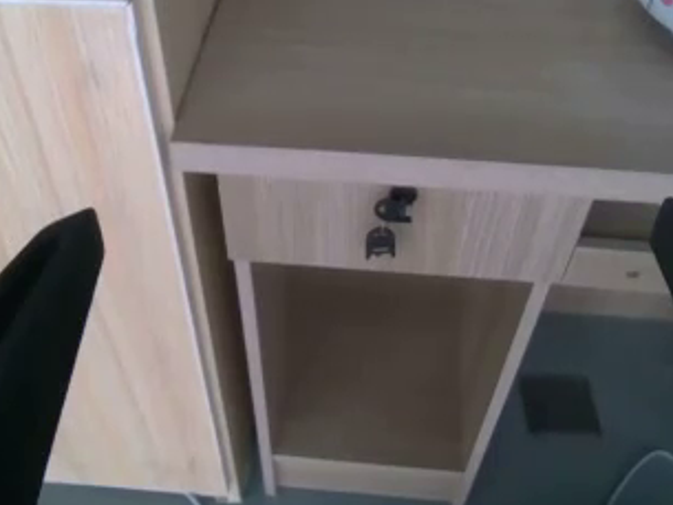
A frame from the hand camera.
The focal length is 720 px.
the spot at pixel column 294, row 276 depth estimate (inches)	44.9
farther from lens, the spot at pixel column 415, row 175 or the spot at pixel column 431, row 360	spot at pixel column 431, row 360
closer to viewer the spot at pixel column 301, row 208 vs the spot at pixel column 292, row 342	spot at pixel column 301, row 208
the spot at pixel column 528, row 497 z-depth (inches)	42.0
